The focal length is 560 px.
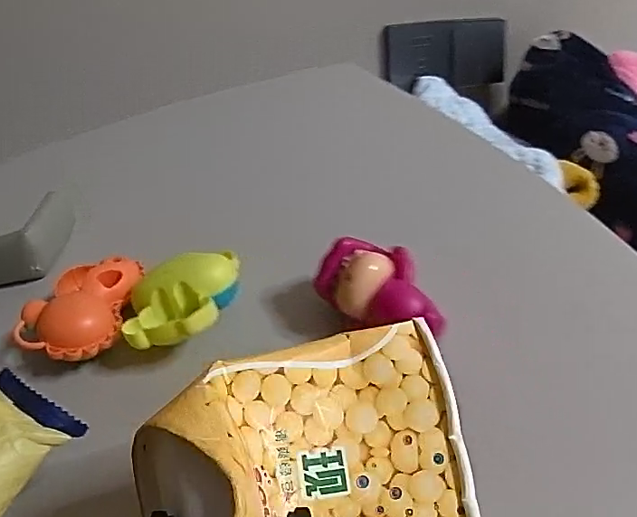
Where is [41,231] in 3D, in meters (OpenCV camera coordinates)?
(-0.166, -0.023, 0.310)

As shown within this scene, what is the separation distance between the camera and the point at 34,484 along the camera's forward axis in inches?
7.93

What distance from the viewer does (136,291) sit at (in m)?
0.264

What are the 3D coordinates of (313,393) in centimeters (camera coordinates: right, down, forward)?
(-0.1, 3.4, 13.8)

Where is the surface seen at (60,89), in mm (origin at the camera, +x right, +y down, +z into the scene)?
(-222, -164, 449)

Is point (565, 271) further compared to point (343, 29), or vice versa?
point (343, 29)

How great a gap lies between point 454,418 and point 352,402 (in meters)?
0.028

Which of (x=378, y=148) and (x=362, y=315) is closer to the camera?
(x=362, y=315)

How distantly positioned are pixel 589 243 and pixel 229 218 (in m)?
0.227

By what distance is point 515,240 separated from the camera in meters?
0.322

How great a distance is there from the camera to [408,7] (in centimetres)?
56.4

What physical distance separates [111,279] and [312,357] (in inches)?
6.80

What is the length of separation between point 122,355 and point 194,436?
0.550 ft

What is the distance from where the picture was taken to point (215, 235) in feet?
1.099

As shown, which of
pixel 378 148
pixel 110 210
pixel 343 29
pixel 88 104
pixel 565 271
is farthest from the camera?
pixel 343 29

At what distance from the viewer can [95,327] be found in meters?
0.246

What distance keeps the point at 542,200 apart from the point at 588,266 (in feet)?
0.226

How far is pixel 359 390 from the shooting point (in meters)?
0.141

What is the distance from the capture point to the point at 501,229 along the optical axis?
1.089 feet

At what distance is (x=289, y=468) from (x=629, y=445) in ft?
0.568

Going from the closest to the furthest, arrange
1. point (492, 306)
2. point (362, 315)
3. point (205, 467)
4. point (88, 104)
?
point (205, 467), point (362, 315), point (492, 306), point (88, 104)

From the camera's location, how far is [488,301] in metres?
0.282

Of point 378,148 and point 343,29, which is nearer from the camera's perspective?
point 378,148
